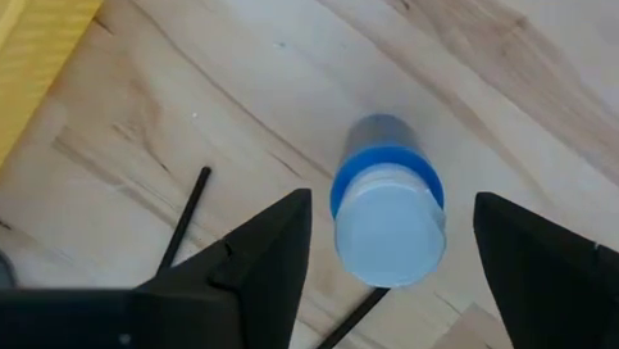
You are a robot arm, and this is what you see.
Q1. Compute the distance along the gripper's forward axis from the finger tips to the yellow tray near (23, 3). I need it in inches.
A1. 1.8 in

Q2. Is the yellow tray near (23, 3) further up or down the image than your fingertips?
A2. up

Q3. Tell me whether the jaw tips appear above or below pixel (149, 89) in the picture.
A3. below

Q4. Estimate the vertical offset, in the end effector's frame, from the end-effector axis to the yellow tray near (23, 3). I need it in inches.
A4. up 1.9 in

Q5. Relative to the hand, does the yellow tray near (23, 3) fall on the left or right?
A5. left

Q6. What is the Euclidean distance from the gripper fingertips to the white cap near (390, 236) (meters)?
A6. 0.013 m

